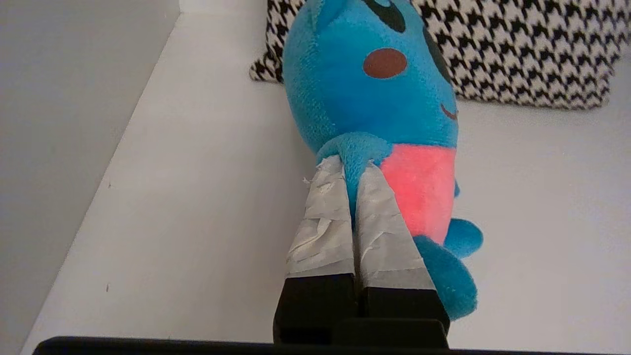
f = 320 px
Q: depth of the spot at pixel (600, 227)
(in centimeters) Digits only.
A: 27.7
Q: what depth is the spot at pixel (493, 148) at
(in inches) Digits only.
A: 13.6
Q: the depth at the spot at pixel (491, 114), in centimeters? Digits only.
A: 39.1
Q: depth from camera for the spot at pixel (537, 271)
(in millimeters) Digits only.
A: 237
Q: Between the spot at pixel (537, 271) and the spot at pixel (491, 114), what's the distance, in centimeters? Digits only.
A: 22.1
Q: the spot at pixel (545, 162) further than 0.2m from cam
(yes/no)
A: yes
